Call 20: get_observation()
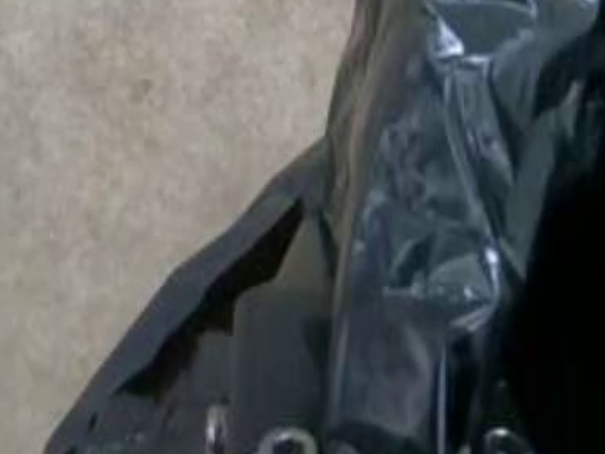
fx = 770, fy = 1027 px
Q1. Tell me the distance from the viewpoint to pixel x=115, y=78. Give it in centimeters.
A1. 56.4 cm

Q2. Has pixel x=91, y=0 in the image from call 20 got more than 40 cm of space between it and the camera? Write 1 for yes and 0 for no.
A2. 1

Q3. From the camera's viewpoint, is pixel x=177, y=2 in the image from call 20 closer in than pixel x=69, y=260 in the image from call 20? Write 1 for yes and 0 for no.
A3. 0

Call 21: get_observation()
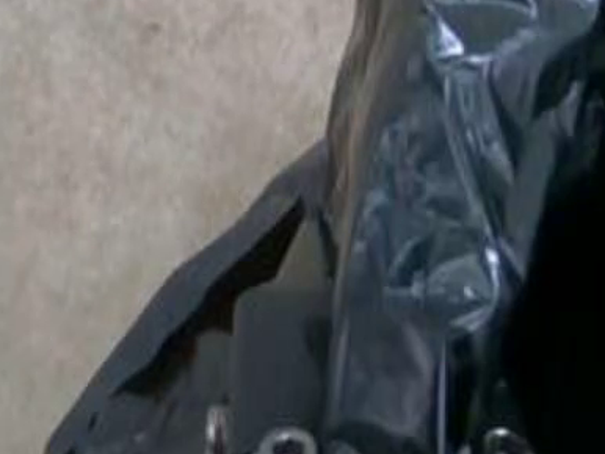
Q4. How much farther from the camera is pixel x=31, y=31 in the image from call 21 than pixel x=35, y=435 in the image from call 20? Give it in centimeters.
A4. 11.6 cm

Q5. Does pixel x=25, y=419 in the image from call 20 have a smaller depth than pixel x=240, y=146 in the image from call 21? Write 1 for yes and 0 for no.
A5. 1

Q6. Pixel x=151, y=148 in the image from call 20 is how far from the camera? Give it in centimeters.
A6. 54.3 cm

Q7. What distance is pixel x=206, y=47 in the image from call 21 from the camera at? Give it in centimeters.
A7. 58.4 cm

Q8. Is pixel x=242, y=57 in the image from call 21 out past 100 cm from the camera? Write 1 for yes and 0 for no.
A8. 0

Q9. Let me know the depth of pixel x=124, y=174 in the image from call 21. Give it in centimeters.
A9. 52.6 cm

